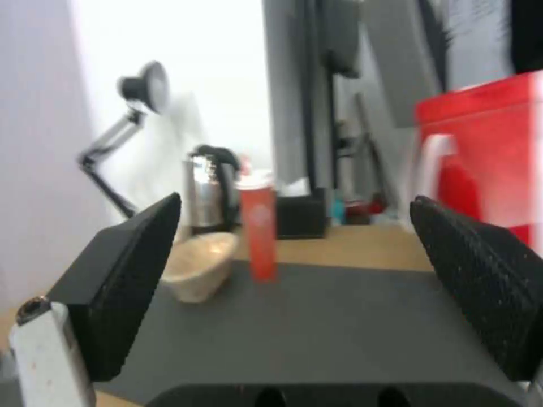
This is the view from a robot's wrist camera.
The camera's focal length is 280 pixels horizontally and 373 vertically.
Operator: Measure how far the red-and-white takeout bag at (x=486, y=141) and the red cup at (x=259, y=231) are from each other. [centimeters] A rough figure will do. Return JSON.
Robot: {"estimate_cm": 42}
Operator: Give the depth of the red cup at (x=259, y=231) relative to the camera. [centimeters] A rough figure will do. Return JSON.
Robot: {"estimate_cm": 62}
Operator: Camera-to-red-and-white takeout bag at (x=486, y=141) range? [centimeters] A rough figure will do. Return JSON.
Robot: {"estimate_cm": 34}
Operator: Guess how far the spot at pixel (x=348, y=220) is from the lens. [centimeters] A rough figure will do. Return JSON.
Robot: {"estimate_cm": 140}
